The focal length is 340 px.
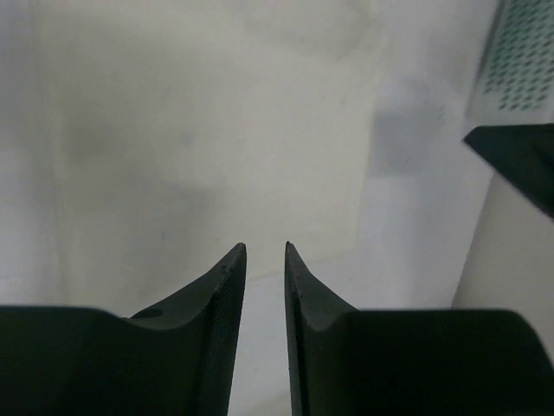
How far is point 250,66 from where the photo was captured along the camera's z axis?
0.225 m

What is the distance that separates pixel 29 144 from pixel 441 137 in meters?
0.452

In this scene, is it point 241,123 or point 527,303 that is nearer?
point 241,123

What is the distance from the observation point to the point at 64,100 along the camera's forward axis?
16.2 cm

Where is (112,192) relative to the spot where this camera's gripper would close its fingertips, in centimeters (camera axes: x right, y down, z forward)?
(-8.6, -2.7, 4.0)

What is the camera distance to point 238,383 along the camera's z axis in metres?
0.312

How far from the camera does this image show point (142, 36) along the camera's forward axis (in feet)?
0.579

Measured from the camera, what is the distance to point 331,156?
30.8cm

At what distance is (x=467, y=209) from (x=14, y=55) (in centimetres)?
64.6

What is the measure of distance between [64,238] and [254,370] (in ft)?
0.710

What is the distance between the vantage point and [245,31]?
21.6 cm

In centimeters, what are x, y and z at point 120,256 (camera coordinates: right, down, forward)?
(-9.4, 2.7, 20.3)

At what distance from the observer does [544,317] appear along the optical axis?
24.83 inches

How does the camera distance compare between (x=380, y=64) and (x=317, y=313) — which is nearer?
(x=317, y=313)

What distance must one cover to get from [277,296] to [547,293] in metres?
0.596

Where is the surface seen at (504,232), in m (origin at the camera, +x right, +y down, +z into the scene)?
(0.449, 0.042, 0.666)

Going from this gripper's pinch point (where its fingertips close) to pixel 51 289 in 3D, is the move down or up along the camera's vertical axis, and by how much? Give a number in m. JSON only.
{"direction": "down", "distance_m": 0.025}

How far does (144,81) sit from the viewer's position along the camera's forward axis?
184 millimetres

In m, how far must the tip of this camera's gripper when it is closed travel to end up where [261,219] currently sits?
0.123

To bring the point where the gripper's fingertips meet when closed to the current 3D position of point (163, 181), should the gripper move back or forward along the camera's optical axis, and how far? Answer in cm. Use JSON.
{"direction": "forward", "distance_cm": 5.8}

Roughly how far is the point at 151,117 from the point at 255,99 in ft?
0.246

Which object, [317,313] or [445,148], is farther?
[445,148]

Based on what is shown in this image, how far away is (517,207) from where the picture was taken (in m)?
0.647

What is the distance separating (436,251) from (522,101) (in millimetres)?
250

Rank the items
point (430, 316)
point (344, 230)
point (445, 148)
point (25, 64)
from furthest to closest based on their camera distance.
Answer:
point (445, 148) → point (344, 230) → point (25, 64) → point (430, 316)

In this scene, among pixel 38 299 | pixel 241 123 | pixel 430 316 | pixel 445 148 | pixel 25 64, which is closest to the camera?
pixel 430 316

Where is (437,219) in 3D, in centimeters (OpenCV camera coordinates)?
(24.8, 1.3, 52.3)
